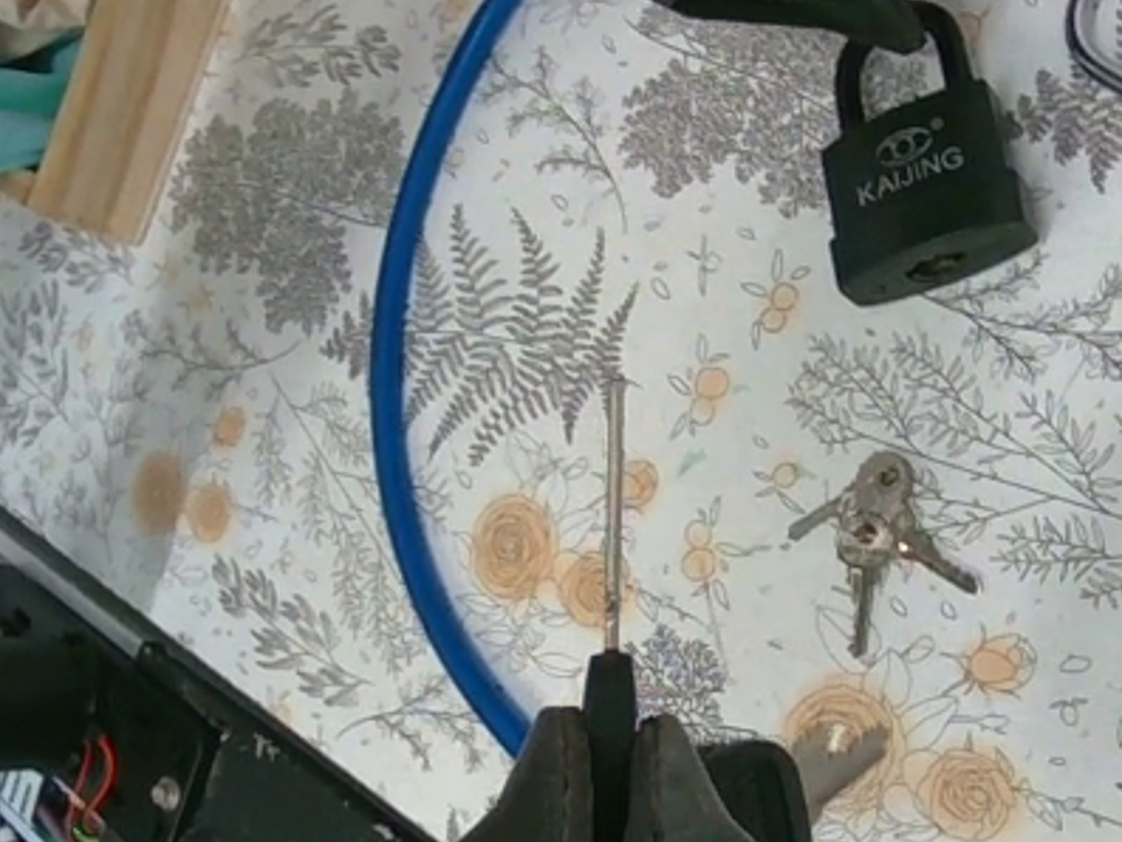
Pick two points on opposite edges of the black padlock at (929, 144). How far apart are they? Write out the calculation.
Real span ≈ 5.3 cm
Endpoints: (825, 174), (1005, 124)
Span in the image = √((1005 − 825)² + (174 − 124)²) = 187 px
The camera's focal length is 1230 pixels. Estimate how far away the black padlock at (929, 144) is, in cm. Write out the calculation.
Depth = focal length × real span / span in the image = 1230 × 5.3 / 187 = 34.9 cm
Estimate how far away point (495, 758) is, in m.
0.45
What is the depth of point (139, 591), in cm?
57.6
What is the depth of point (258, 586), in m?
0.53
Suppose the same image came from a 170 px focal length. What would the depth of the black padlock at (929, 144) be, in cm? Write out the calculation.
Depth = focal length × real span / span in the image = 170 × 5.3 / 187 = 4.8 cm
